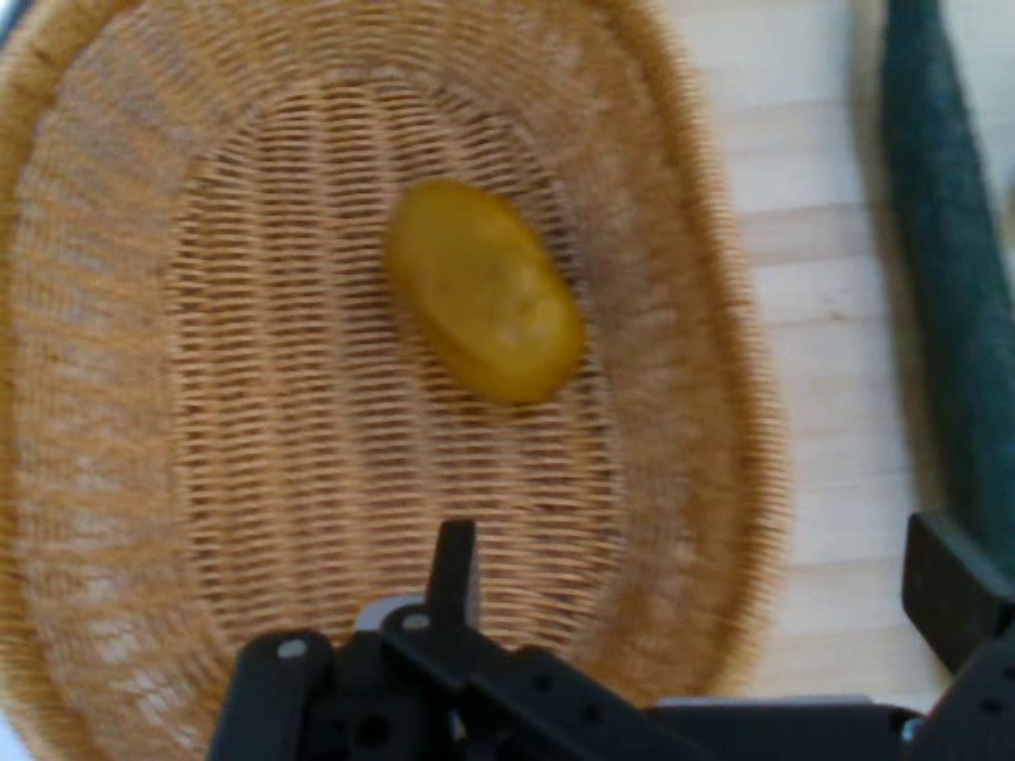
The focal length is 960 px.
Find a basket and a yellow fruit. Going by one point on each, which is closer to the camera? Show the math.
Basket: pixel (241, 443), depth ~ 37.6 cm
Yellow fruit: pixel (495, 308), depth ~ 32.4 cm
Depths: 32.4 < 37.6
Closer: yellow fruit
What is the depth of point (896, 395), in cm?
37.4
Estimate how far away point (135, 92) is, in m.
0.390
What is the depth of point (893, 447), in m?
0.368
